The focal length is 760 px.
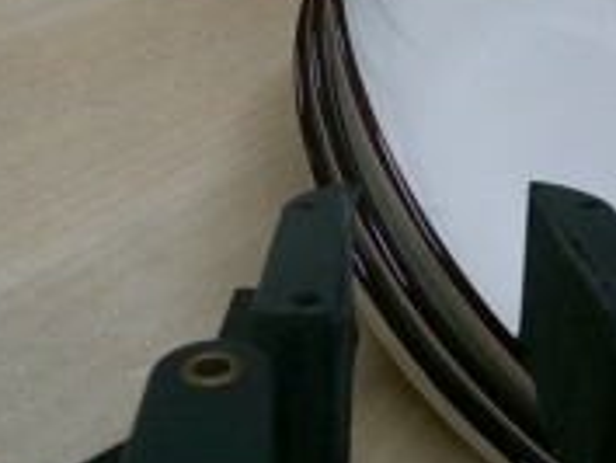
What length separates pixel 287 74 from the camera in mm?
185

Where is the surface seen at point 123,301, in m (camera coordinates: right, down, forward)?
(-0.033, 0.013, 0.143)

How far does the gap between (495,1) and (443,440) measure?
0.114 m

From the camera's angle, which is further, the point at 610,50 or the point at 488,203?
the point at 610,50

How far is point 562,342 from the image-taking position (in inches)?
3.27

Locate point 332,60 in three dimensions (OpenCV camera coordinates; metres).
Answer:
(0.004, -0.027, 0.119)

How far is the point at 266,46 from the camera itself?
0.616 ft

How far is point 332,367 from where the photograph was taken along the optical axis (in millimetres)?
73

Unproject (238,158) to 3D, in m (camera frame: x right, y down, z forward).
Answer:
(-0.015, -0.016, 0.168)

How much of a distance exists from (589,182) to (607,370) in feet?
0.417

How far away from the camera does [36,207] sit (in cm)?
14.6

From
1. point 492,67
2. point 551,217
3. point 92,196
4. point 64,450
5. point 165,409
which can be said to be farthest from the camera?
point 492,67

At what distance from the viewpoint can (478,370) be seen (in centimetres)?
10.3

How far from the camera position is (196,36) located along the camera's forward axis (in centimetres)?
18.2

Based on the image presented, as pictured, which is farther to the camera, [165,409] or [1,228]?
[1,228]

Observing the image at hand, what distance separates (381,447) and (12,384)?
0.217 feet

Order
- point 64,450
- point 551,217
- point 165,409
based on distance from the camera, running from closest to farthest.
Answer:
point 165,409
point 551,217
point 64,450

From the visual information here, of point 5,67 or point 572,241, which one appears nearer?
point 572,241

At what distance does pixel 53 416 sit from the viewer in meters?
0.129

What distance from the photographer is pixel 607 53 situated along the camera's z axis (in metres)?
0.206

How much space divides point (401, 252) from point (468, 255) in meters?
0.061

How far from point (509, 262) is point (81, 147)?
94mm

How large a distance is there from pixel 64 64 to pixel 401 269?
9.7cm
